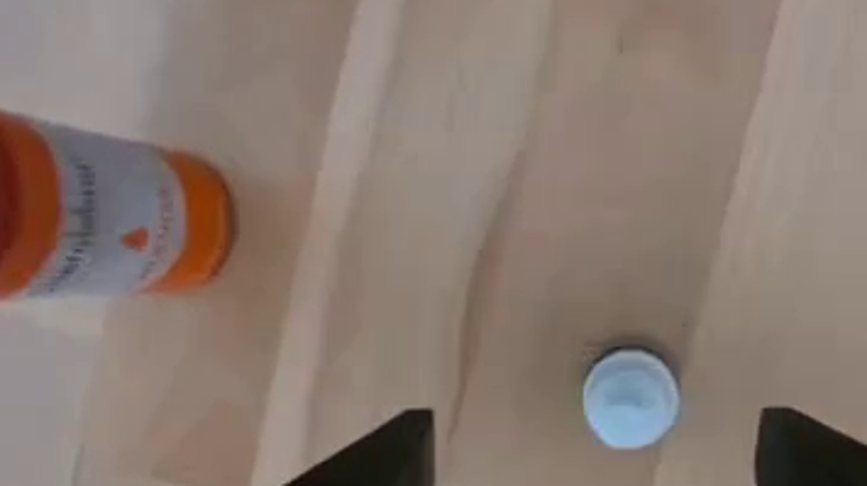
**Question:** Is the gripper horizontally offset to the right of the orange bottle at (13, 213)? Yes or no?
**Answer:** yes

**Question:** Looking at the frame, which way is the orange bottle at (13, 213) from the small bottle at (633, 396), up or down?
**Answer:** up

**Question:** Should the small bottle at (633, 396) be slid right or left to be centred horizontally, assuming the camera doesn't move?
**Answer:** left

